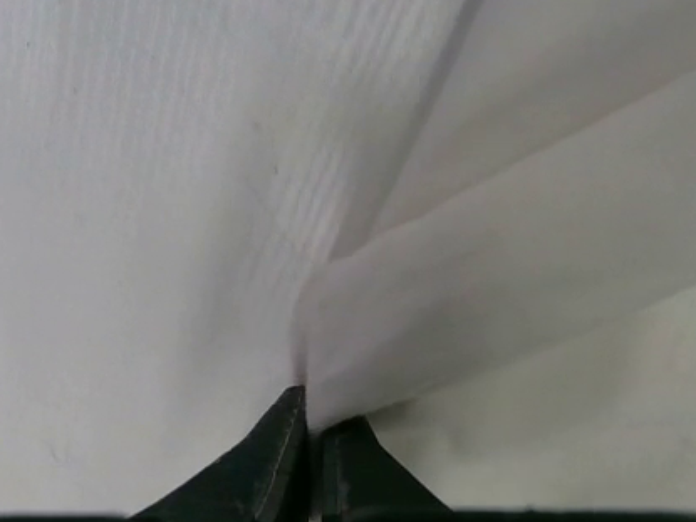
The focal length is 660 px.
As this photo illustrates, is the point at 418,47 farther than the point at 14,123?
No

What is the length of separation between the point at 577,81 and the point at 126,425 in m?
0.137

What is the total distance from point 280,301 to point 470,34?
0.224 ft

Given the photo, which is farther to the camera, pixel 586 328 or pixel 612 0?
pixel 586 328

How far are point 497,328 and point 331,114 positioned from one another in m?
0.057

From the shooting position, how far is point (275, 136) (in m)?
0.136

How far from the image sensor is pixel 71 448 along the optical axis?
0.181 meters

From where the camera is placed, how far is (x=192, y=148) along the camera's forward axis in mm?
141

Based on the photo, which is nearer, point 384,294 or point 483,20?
point 483,20

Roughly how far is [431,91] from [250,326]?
0.219 feet

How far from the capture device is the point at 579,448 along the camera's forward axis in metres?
0.151

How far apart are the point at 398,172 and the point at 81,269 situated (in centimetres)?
8.0

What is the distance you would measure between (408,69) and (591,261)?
53mm

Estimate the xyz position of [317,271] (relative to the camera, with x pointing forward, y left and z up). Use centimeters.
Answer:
(14.6, 0.7, -0.2)

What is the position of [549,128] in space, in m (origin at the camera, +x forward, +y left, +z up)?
(0.128, -0.039, 0.025)

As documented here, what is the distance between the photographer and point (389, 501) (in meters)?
0.082

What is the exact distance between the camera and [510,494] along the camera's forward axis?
0.519 ft

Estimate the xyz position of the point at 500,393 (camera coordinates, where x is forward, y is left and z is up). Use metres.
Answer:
(0.148, -0.035, -0.030)

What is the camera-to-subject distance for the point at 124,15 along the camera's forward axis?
133 mm

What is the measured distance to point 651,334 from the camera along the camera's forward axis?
0.453 ft

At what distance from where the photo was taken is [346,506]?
8.0 cm
